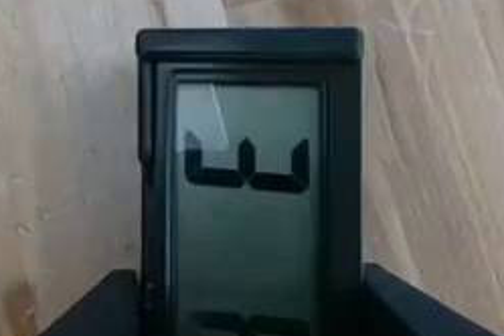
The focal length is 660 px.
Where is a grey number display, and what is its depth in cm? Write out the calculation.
Pixel: (245, 249)
Edge pixels: (142, 236), (361, 236)
Apparent size = 361 - 142 = 219 px
True size: about 3.1 cm
Depth = focal length * true size / apparent size = 660 * 3.1 / 219 = 9.3 cm
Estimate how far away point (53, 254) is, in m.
0.10
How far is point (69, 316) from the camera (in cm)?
8.6
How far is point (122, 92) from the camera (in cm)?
10.6
